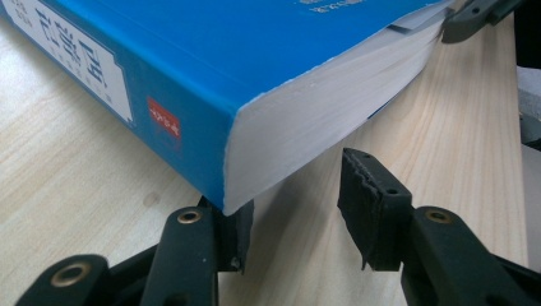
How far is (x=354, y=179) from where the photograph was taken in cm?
8.6

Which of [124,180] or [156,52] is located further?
[124,180]

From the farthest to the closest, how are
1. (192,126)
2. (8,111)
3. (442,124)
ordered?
(442,124) > (8,111) > (192,126)

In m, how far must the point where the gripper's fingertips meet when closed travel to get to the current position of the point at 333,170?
0.026

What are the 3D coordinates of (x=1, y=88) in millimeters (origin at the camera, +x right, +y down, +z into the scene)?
(-124, -30, 127)

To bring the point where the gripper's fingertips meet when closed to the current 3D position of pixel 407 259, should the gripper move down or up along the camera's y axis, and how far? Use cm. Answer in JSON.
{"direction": "down", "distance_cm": 1.9}

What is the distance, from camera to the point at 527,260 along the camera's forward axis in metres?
0.120

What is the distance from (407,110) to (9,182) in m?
0.190

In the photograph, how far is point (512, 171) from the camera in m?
0.146

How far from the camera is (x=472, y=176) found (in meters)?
0.140

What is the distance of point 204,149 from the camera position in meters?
0.061

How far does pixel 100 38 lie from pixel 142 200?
2.46 inches

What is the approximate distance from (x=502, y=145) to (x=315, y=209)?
0.120 metres

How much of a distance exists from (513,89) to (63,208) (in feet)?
0.858

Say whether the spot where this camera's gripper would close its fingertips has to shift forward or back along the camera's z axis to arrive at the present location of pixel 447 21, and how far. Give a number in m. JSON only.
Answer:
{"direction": "forward", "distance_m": 0.029}

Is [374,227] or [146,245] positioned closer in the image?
[374,227]

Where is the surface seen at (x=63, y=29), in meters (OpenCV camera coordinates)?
(-0.063, -0.038, 0.084)

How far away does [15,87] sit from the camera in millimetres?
128

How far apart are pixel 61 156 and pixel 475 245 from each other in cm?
14.2

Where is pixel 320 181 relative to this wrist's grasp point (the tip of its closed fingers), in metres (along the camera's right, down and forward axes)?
(0.013, 0.006, 0.012)

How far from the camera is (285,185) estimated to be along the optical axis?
122 mm

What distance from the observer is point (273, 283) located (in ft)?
0.330

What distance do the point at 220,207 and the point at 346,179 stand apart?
4.4 cm

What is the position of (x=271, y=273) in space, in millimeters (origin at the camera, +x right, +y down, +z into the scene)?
(0, 45, 102)

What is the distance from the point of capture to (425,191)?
0.430 feet

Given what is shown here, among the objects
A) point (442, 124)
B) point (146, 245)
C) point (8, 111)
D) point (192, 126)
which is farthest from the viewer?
point (442, 124)

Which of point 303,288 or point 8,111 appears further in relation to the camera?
point 8,111
